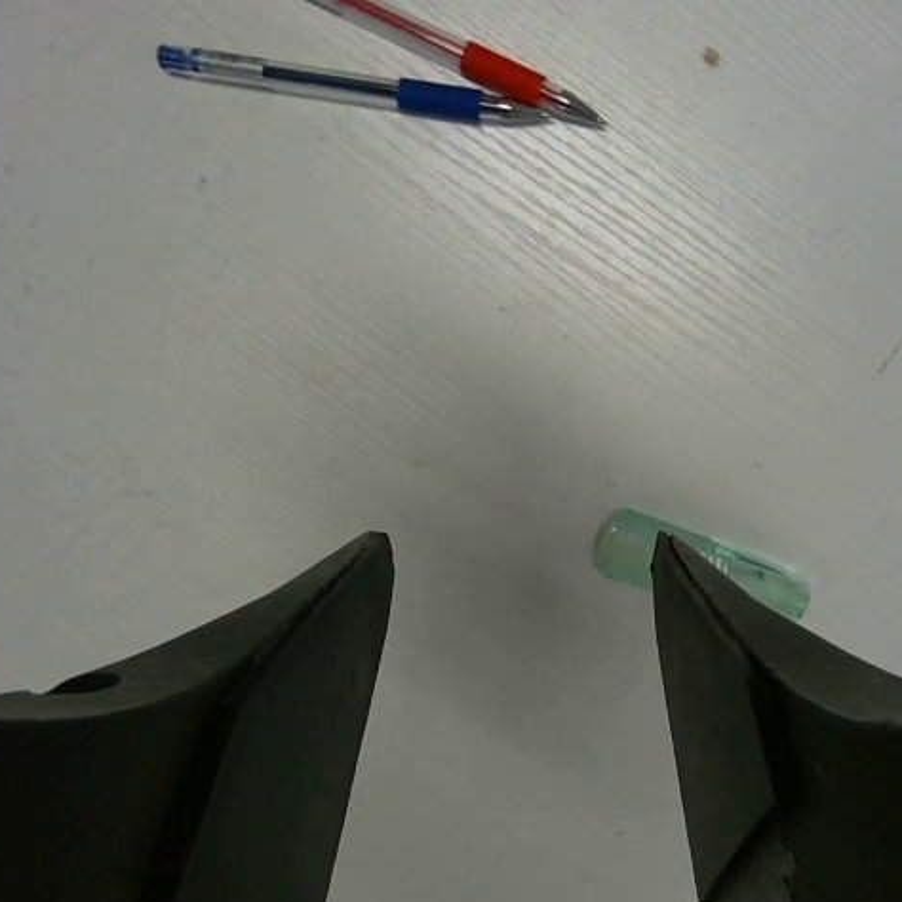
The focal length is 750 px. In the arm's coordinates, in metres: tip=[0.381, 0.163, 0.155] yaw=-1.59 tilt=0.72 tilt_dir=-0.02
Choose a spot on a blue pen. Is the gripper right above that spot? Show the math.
Blue pen: at (427, 99)
Spot straight below the gripper: (539, 448)
Gap right in the image ≈ -0.038 m
Gap up in the image ≈ 0.124 m
Image right, in the arm's axes = (cos(yaw), sin(yaw)) = (cos(-1.59), sin(-1.59)) = (-0.019, -1.000)
Image up, in the arm's axes = (-sin(yaw), cos(yaw)) = (1.000, -0.019)
Move = gap right × image right + gap up × image up = -0.038 × (-0.019, -1.000) + 0.124 × (1.000, -0.019) = (0.125, 0.036) m
Goal = tip + move = (0.381, 0.163) + (0.125, 0.036) = (0.506, 0.199) m
Distance to move = √(0.125² + 0.036²) = 0.130 m
Lined up (within 0.02 m)? 0.130 ≥ 0.02, so no
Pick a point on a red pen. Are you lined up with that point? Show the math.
Red pen: at (478, 61)
Spot straight below the gripper: (539, 448)
Gap right in the image ≈ -0.021 m
Gap up in the image ≈ 0.136 m
Image right, in the arm's axes = (cos(yaw), sin(yaw)) = (cos(-1.59), sin(-1.59)) = (-0.019, -1.000)
Image up, in the arm's axes = (-sin(yaw), cos(yaw)) = (1.000, -0.019)
Move = gap right × image right + gap up × image up = -0.021 × (-0.019, -1.000) + 0.136 × (1.000, -0.019) = (0.136, 0.018) m
Goal = tip + move = (0.381, 0.163) + (0.136, 0.018) = (0.517, 0.181) m
Distance to move = √(0.136² + 0.018²) = 0.137 m
Lined up (within 0.02 m)? 0.137 ≥ 0.02, so no
